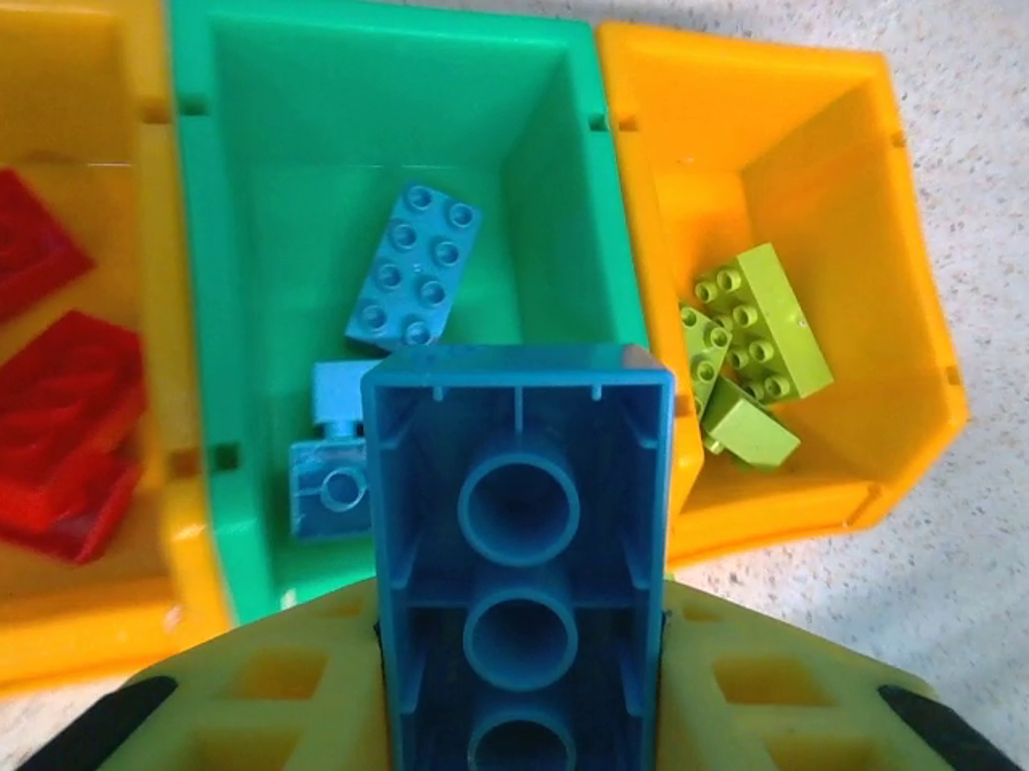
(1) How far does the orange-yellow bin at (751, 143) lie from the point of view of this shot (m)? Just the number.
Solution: 0.273
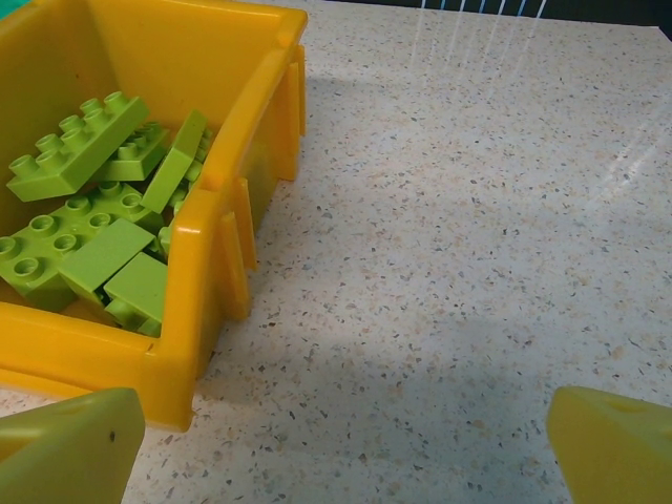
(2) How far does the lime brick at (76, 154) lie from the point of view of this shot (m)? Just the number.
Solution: 0.166
